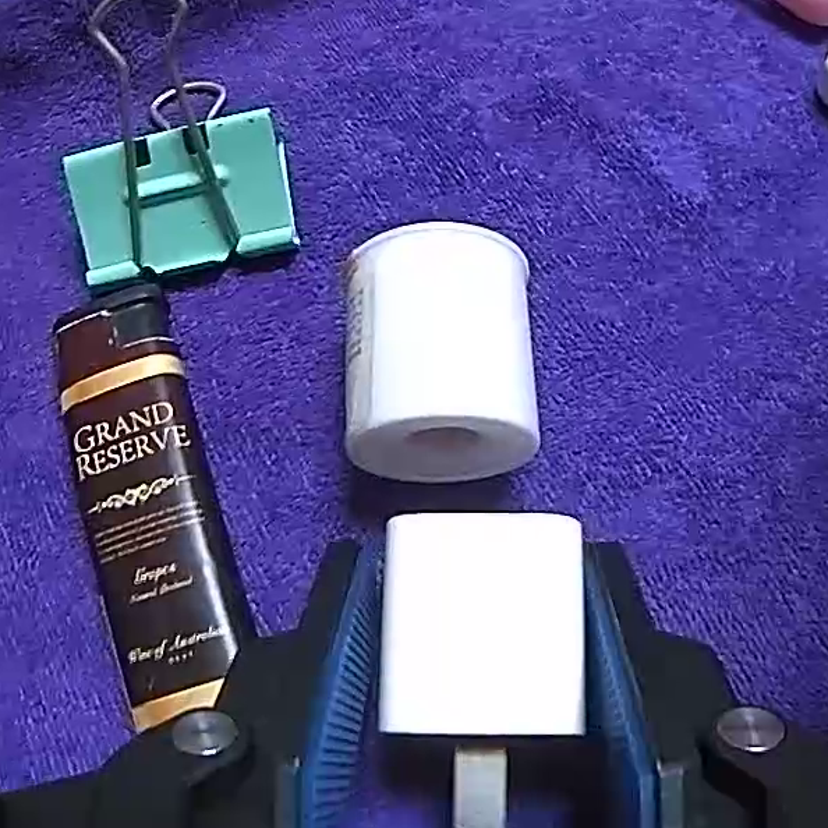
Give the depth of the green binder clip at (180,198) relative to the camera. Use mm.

151 mm

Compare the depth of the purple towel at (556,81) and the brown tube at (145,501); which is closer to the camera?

The brown tube

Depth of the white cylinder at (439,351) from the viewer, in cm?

11.9 cm

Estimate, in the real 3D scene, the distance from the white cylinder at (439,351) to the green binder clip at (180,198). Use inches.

2.6 in

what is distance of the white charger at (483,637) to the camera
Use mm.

100 mm

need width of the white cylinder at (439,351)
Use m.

0.027 m

